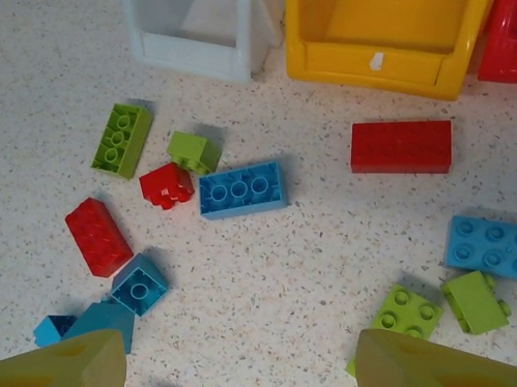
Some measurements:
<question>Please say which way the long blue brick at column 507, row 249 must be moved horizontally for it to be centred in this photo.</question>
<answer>Left.</answer>
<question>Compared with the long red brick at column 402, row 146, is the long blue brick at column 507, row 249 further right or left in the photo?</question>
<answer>Right.</answer>
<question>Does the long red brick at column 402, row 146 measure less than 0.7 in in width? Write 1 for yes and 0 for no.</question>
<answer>0</answer>
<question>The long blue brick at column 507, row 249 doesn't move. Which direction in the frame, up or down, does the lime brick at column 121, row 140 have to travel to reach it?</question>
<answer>Down.</answer>
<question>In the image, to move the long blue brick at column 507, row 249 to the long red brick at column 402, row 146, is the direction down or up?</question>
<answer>Up.</answer>
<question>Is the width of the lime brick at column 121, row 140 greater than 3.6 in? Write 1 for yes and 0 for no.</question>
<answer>0</answer>
